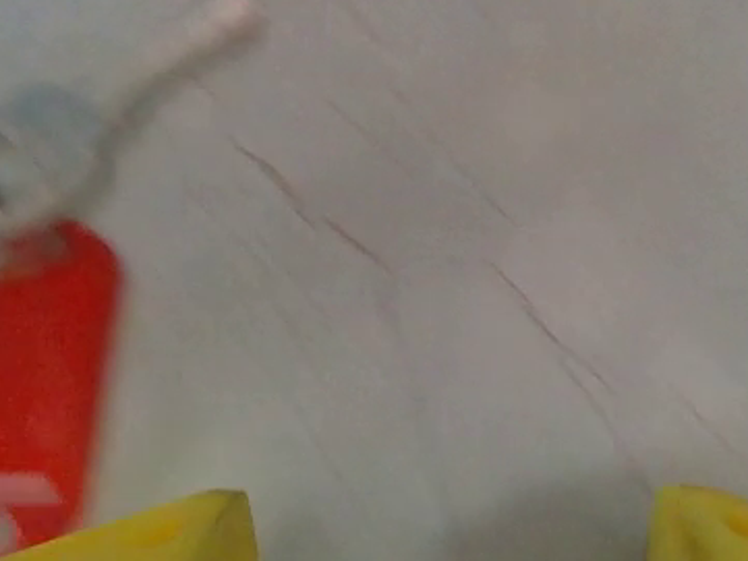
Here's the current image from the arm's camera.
Where does the red key sit laterally compared with the fingertips? Answer: Should be 0.056 m to the left.
What's the camera's distance to the red key? Answer: I'd say 0.106 m.
Based on the wrist camera, what up or down move of the end effector aligns it with the red key? Answer: I'd say 0.002 m up.
